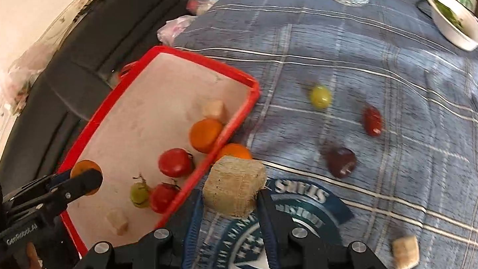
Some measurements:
### In this wrist-camera shot, is the tray at column 146, row 117 to the right or the left of the blue checked cloth at column 385, row 56?
Left.

### Is the tan cut chunk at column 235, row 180 narrow enough for the fingers, given they open to 0.51 inches?
Nope.

### The tan cut chunk is the target. Which way does the blue checked cloth at column 385, row 56 have to move in the image to reach it, right or left?
Left.

### In the photo, is the blue checked cloth at column 385, row 56 right or left of the tomato at column 176, row 163?
Right.

